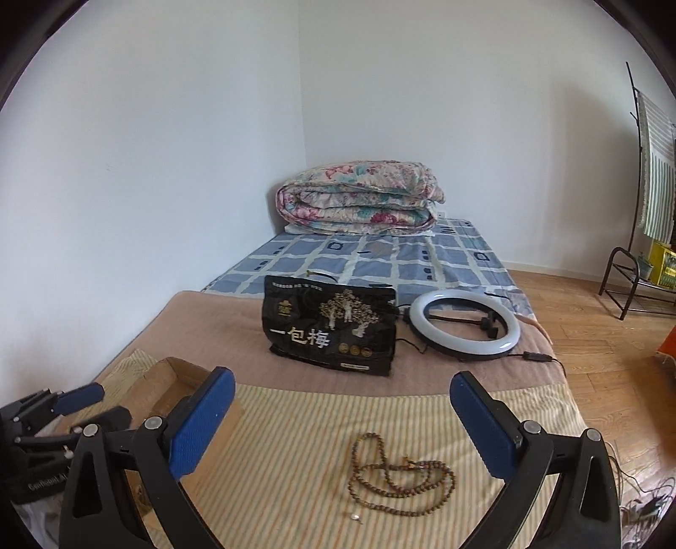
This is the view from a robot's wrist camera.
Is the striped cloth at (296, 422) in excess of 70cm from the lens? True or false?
false

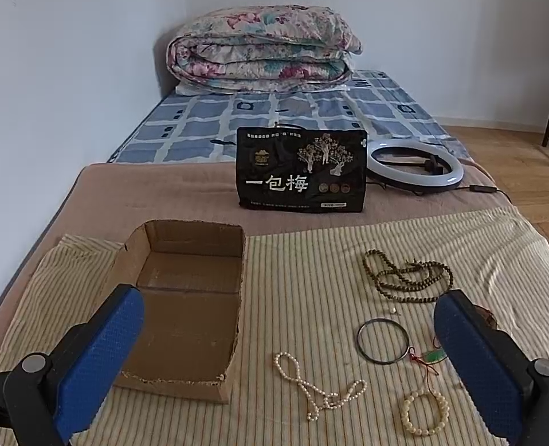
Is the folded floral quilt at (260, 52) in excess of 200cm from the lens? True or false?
false

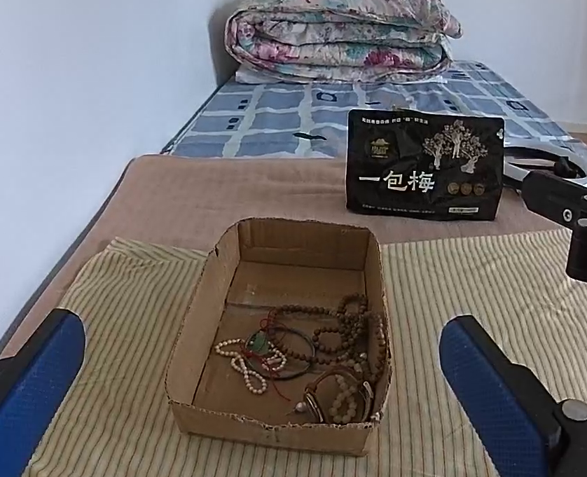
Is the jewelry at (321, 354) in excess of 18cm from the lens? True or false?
true

